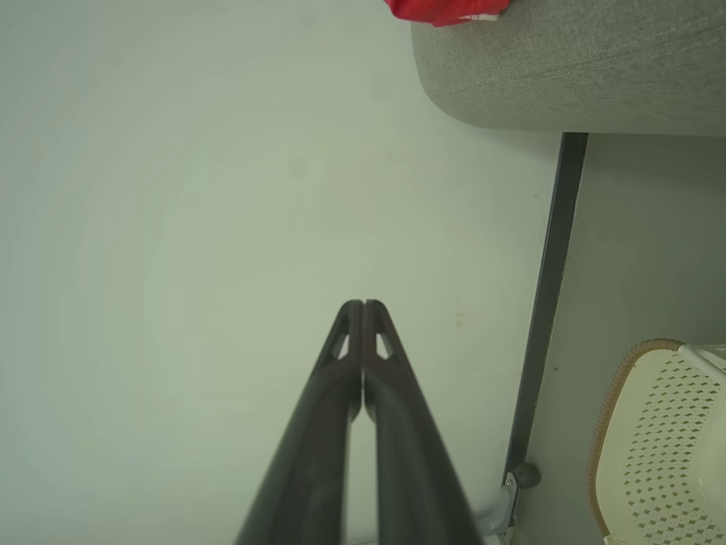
Of the point at (420, 316) and the basket at (719, 447), the more remote from the camera is the point at (420, 316).
Of the point at (522, 469) and the point at (27, 456), the more remote from the camera is the point at (522, 469).
Of the point at (285, 317) and the point at (636, 191), the more remote from the camera is the point at (285, 317).
The depth of the point at (6, 260) is 56 cm.
The depth of the point at (310, 121) is 56 cm.
The basket at (719, 447) and the point at (27, 456) sit about 111 cm from each other.
